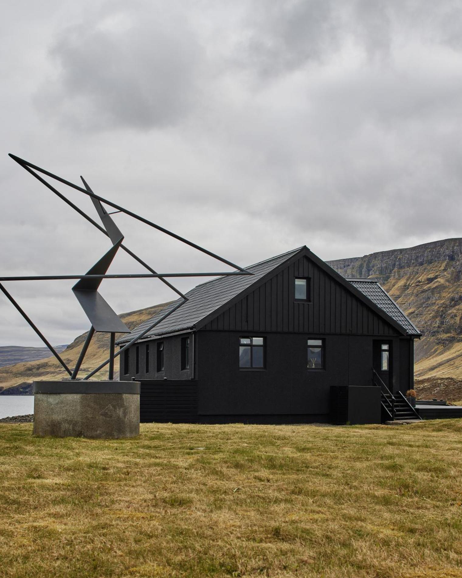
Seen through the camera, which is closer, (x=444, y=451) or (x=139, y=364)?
(x=444, y=451)

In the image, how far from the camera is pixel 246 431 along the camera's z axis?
16536mm

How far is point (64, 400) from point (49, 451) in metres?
2.12

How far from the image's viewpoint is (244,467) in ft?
32.8

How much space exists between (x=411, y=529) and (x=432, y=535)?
0.87 ft

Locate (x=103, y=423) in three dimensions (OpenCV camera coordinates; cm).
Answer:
(-249, 261, 1317)

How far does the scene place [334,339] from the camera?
85.6 feet

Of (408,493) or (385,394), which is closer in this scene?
(408,493)

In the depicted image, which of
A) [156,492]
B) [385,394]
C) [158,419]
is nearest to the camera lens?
[156,492]

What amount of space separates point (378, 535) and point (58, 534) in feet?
9.45

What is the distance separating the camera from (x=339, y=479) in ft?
29.6

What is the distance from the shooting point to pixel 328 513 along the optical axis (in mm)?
7043

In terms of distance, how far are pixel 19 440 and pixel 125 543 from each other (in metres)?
7.43

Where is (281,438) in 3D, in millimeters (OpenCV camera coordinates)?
(1092, 3218, 14587)

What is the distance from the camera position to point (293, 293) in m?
25.6

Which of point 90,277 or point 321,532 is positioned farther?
point 90,277

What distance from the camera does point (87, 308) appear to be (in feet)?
46.6

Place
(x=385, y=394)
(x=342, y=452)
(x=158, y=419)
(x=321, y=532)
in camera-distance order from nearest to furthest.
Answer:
(x=321, y=532), (x=342, y=452), (x=158, y=419), (x=385, y=394)

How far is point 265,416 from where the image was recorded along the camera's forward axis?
24873 millimetres

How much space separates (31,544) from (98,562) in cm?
76

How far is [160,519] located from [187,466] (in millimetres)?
3371

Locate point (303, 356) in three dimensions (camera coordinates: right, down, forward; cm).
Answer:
(272, 256, 2551)

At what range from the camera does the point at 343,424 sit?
2468 centimetres
